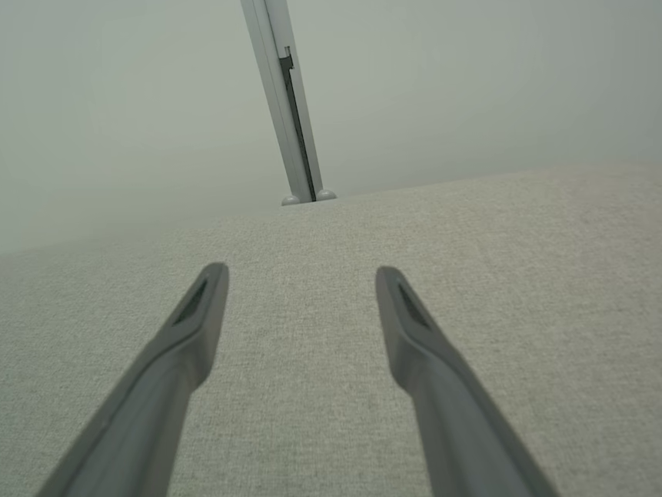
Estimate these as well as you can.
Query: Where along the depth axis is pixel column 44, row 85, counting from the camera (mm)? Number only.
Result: 660
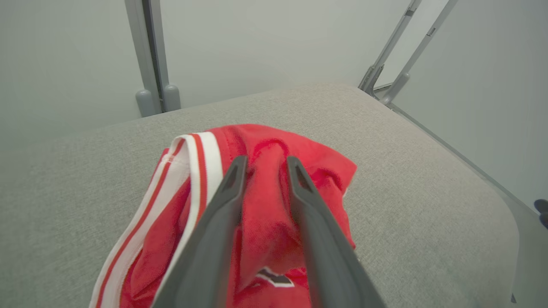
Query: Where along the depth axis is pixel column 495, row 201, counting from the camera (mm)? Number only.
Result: 352
